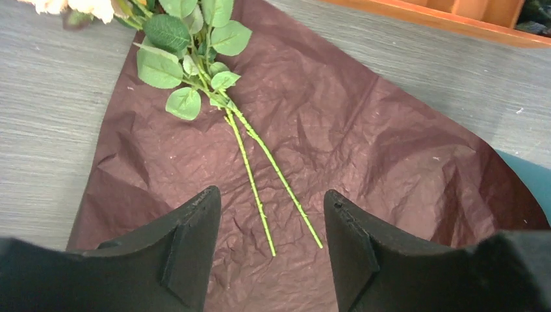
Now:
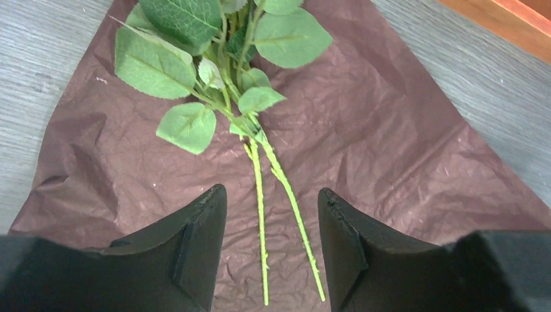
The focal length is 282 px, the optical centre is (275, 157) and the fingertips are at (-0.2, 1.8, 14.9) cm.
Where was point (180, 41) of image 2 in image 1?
[170, 51]
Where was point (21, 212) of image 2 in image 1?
[90, 182]
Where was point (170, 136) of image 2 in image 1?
[173, 109]
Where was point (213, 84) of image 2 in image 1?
[192, 72]
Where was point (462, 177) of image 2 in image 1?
[391, 117]
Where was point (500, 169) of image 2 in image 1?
[414, 104]
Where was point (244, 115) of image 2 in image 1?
[217, 91]
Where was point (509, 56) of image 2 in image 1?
[392, 26]
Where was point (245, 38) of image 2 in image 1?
[206, 44]
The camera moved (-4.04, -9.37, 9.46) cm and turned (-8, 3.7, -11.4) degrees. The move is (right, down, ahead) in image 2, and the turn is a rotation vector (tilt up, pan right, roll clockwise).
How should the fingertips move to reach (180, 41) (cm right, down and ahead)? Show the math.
In image 1: (170, 51)
Lens distortion: small
With the camera's turn undone = (170, 51) rotated by (8, -3.7, 11.4) degrees = (170, -23)
Disparity in y = -23 - 41 = -64 px
Pixels from centre = -23 - 157 = -180 px
Depth = (focal length * move down - pixels from centre * move ahead) / disparity = (282 * (-9.37) - (-180) * 9.46) / (-64) = (-2642.34 - (-1702.8)) / (-64) = -939.54 / (-64) = 14.7 cm
Right of the camera = (x - centre x) * depth / focal length = (180 - 275) * 14.7 / 282 = -5.0 cm
Down from the camera = (y - centre y) * depth / focal length = (41 - 157) * 14.7 / 282 = -6.0 cm
Offset = (right, down, depth) - fingertips = (-5.0, -6.0, 14.7) - (-0.2, 1.8, 14.9) = (-4.8, -7.8, -0.2) cm
Between the fingers? no
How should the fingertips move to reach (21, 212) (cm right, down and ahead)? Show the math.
In image 1: (90, 182)
Lens distortion: small
With the camera's turn undone = (90, 182) rotated by (8, -3.7, 11.4) degrees = (64, 102)
Disparity in y = 102 - 212 = -110 px
Pixels from centre = 102 - 157 = -55 px
Depth = (focal length * move down - pixels from centre * move ahead) / disparity = (282 * (-9.37) - (-55) * 9.46) / (-110) = (-2642.34 - (-520.3)) / (-110) = -2122.04 / (-110) = 19.3 cm
Right of the camera ≈ -17.7 cm
Down from the camera ≈ 3.8 cm
Offset = (right, down, depth) - fingertips = (-17.7, 3.8, 19.3) - (-0.2, 1.8, 14.9) = (-17.5, 2.0, 4.4) cm
Between the fingers? no
